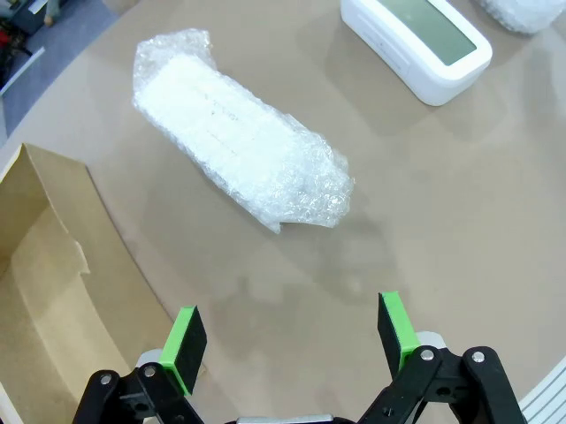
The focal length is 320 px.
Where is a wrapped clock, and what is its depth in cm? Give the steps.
Position in the image: (234, 136)
Edges: (203, 171), (265, 103)
Apparent span = √((265 - 203)² + (171 - 103)²) = 92 px
Physical span ≈ 5.5 cm
Distance = focal length · physical span / apparent span = 320 · 5.5 / 92 = 19.1 cm
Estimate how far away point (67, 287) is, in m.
0.278
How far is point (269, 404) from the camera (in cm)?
23.9
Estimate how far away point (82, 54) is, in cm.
31.4
